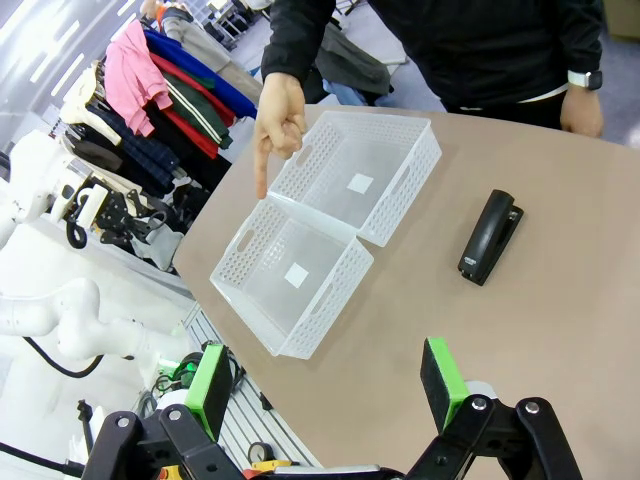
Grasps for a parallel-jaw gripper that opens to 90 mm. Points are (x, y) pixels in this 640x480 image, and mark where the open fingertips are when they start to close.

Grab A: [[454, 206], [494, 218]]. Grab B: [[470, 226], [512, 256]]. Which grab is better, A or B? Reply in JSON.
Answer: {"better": "B", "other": "finger_hits_object"}

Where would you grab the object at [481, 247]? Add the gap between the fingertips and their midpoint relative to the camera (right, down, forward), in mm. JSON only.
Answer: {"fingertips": [[469, 232], [513, 245]], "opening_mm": 67, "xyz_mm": [220, -10, 434]}

